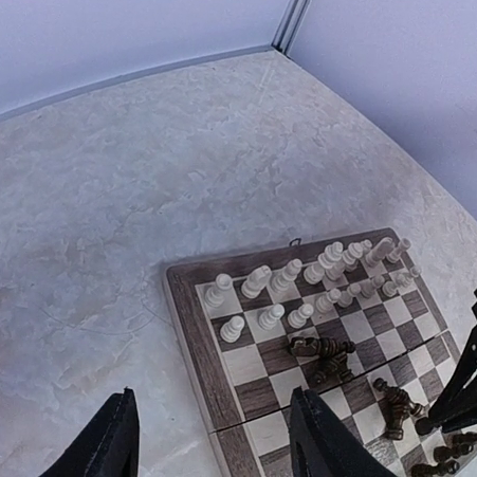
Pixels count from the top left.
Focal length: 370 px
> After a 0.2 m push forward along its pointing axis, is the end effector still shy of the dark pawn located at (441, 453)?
nope
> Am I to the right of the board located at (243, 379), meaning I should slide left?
nope
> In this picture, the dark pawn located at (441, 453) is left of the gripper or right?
It's right for the dark pawn located at (441, 453).
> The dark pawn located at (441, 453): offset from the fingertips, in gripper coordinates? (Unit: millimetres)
You'd move 215 mm right, 216 mm down and 71 mm forward.
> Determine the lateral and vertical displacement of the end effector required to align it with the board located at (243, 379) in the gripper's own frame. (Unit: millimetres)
To center the board located at (243, 379) on the tool axis, the gripper moves 27 mm right and 142 mm down.
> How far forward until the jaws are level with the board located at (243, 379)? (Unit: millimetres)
About 131 mm, forward only.
